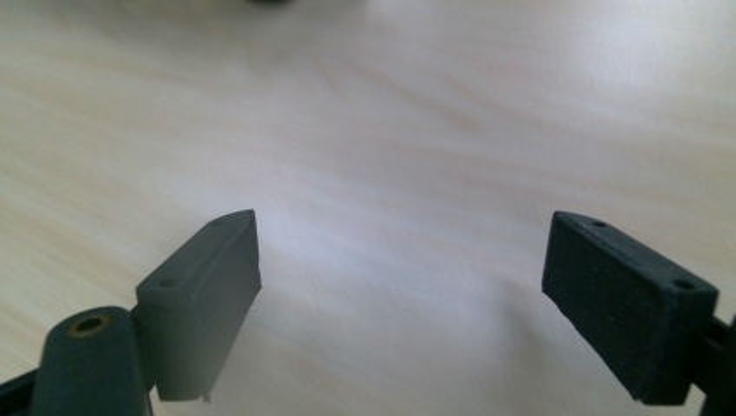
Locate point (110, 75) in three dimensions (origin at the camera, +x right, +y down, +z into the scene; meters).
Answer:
(-0.134, -0.069, 0.195)

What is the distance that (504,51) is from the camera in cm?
17.3

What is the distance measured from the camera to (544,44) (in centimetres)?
17.2

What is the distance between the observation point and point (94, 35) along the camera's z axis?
0.699 feet

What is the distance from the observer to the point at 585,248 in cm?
8.1

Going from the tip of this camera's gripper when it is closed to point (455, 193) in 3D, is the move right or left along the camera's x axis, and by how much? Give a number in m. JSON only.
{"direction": "right", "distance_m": 0.024}

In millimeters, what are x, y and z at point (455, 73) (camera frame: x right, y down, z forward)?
(40, -60, 169)

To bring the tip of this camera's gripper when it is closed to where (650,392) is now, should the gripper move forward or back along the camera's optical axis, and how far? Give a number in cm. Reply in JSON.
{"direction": "back", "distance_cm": 4.7}

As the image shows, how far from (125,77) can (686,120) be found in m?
0.255

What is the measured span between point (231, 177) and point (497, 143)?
109 mm

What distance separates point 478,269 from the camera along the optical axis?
0.127 metres

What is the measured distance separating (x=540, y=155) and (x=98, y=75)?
220 mm

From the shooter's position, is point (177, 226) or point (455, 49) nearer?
point (177, 226)

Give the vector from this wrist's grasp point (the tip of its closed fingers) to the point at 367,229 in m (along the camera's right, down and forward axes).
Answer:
(-0.009, 0.002, 0.026)

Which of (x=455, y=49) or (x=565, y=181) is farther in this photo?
(x=455, y=49)

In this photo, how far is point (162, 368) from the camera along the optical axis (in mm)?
66

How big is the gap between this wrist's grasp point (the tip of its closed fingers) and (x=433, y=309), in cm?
3.1

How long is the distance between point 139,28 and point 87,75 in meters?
0.039

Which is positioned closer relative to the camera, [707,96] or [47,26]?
[707,96]

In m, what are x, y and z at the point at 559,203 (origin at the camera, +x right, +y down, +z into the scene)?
(0.069, -0.001, 0.135)

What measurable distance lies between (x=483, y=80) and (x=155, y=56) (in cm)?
16.8

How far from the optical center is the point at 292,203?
14.7cm

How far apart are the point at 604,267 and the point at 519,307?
0.160ft

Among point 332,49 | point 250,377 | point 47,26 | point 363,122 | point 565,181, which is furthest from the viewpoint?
point 47,26

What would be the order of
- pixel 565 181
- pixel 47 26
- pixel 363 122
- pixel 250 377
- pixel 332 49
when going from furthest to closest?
pixel 47 26
pixel 332 49
pixel 363 122
pixel 565 181
pixel 250 377

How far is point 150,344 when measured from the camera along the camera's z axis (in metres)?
0.064

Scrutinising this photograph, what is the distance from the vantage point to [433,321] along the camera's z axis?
121 mm
